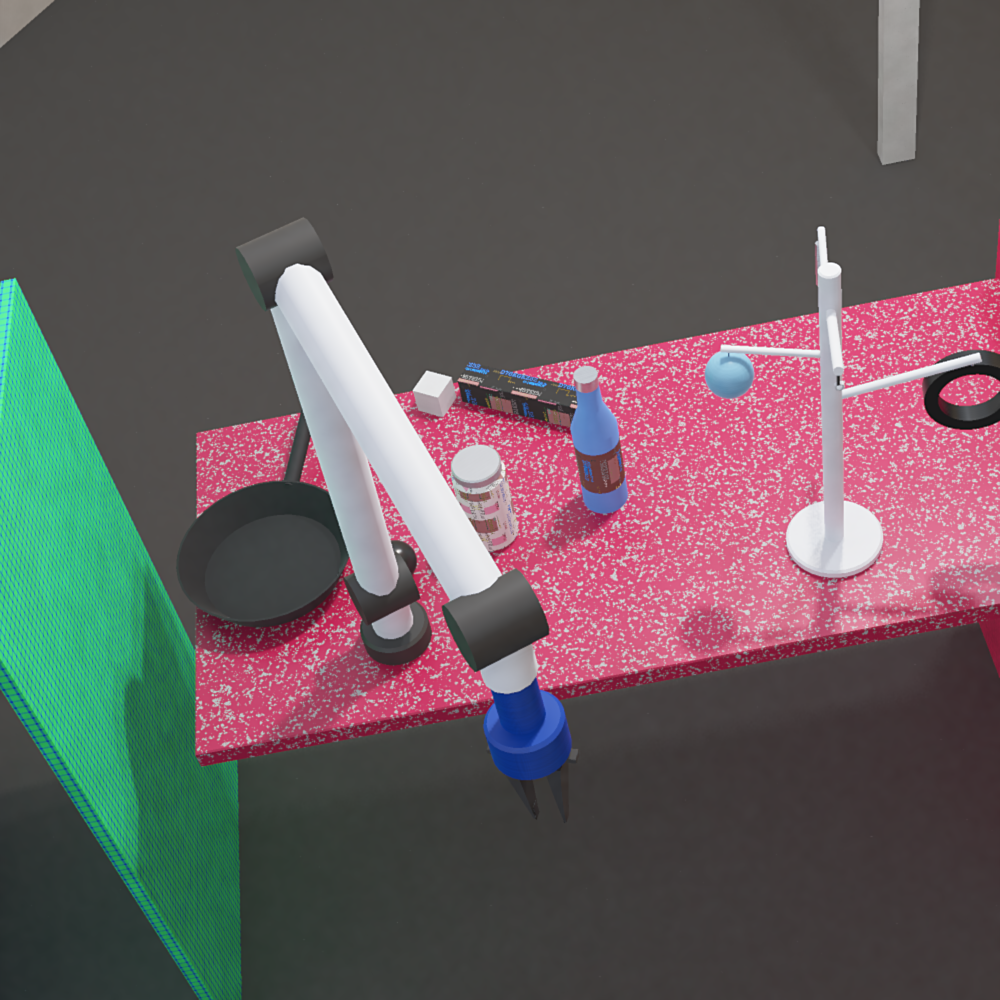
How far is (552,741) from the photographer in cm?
162.2

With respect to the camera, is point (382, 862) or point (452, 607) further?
point (382, 862)

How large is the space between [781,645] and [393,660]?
48.1cm

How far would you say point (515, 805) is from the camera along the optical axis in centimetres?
295.8

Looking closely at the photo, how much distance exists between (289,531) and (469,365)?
35.1cm

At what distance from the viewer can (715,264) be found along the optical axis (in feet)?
12.321

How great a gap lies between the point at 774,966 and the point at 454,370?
1.474 meters

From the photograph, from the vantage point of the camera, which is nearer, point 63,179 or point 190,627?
point 190,627

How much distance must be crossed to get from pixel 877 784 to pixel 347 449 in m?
1.350

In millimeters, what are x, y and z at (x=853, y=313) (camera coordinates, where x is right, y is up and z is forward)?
(502, 265, 2500)

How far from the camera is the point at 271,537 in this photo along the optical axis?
2386mm

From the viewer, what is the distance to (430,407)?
8.163 feet

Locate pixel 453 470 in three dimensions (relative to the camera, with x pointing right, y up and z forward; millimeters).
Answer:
(-59, 37, 2228)

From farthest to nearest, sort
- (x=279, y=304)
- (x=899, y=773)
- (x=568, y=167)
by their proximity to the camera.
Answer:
(x=568, y=167)
(x=899, y=773)
(x=279, y=304)

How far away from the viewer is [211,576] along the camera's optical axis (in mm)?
2357

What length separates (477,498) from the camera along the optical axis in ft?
7.315

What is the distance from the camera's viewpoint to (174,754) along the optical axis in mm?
2672
